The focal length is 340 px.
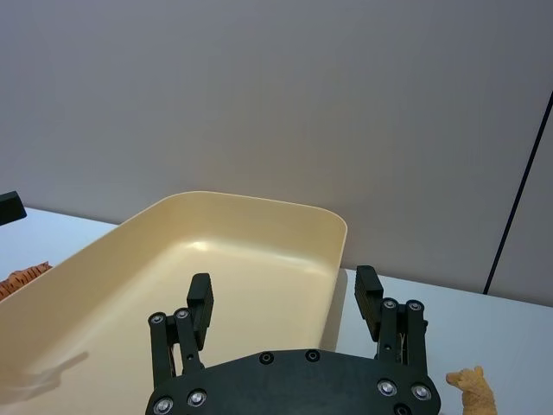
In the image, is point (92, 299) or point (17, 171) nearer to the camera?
point (92, 299)

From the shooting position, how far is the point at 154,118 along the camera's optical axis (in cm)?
45.5

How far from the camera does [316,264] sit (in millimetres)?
447

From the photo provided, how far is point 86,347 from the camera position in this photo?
0.330 meters

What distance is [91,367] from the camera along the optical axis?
31.2 centimetres

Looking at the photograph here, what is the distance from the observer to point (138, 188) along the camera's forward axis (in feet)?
1.673

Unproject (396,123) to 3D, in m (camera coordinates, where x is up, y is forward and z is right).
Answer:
(0.094, 0.377, 0.131)

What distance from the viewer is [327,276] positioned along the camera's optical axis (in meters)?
0.433

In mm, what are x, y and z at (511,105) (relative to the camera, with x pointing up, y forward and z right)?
(103, 341, 236)

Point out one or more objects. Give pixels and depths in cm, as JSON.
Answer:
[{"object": "small tan toy animal", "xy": [471, 390], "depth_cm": 23.3}]

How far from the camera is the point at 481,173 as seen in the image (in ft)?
1.227

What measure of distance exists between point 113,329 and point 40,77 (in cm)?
37.4

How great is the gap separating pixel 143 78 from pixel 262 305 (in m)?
0.323

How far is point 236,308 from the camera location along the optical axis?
0.385m

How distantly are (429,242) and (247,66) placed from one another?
308 millimetres

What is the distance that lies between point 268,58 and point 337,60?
0.078 m

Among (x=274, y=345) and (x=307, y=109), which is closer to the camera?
(x=274, y=345)

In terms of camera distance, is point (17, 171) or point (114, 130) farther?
point (17, 171)
